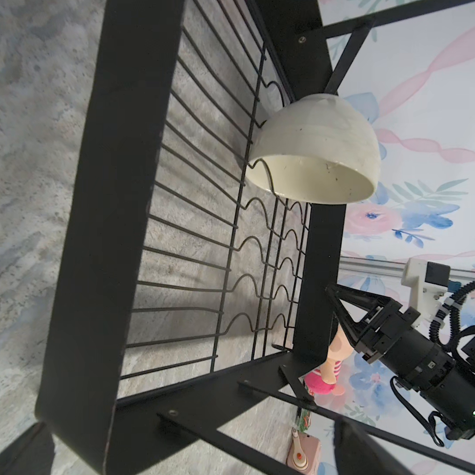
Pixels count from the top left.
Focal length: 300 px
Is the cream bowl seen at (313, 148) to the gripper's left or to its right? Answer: right
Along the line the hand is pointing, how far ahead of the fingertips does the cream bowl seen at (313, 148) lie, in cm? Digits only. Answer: 17.1
